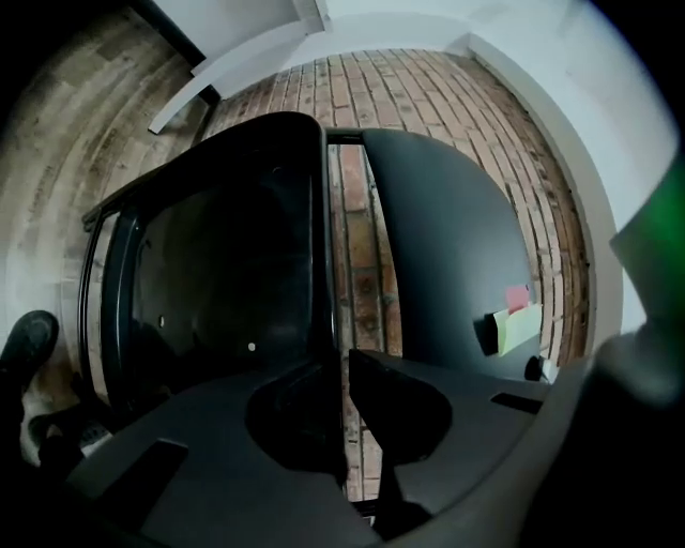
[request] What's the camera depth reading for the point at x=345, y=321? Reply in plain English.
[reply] By my estimate, the point at x=345, y=321 is 30.2 centimetres from the camera.
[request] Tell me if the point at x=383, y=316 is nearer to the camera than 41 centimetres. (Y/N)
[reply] Y
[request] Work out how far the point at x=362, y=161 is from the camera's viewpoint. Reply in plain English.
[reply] The z-distance from the camera to the point at x=362, y=161 is 31.9 centimetres.
